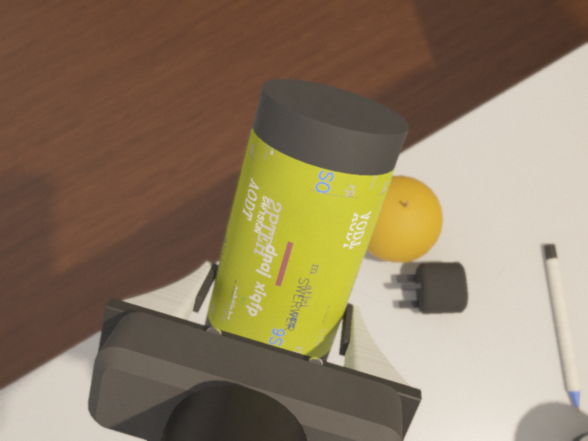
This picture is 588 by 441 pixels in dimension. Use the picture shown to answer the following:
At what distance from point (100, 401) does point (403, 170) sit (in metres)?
0.431

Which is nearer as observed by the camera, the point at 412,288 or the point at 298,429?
the point at 298,429

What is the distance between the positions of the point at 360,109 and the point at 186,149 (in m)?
1.072

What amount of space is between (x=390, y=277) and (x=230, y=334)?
353 mm

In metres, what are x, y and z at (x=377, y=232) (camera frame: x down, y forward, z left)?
(0.010, 0.504, -0.065)

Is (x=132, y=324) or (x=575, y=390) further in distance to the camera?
(x=575, y=390)

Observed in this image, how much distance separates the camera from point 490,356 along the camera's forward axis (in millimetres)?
531

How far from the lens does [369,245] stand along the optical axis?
517mm

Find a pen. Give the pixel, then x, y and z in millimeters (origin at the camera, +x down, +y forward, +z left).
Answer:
(562,323), at (84, 530, -220)

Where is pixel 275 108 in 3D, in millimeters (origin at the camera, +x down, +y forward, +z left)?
(-37, 216, 6)

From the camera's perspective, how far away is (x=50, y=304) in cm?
118.1

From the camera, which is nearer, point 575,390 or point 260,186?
point 260,186

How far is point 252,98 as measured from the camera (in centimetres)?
131.2

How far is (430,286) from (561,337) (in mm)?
121

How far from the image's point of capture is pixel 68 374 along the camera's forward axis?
1.716ft

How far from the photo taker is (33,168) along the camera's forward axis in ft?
4.136

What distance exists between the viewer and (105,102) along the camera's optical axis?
4.283 feet

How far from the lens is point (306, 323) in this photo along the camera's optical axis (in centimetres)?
24.3
